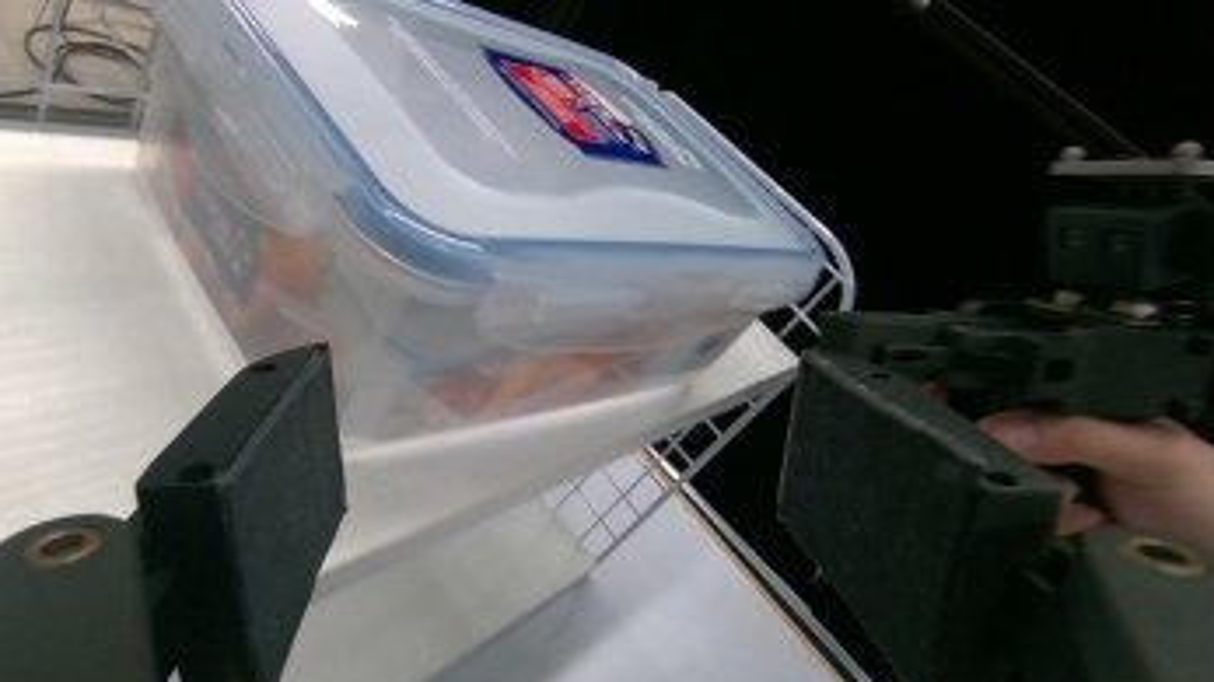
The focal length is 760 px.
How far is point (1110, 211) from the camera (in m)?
0.27
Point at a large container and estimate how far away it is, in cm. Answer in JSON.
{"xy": [449, 201], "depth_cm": 14.9}
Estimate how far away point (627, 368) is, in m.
0.24
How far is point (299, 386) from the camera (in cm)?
9.5
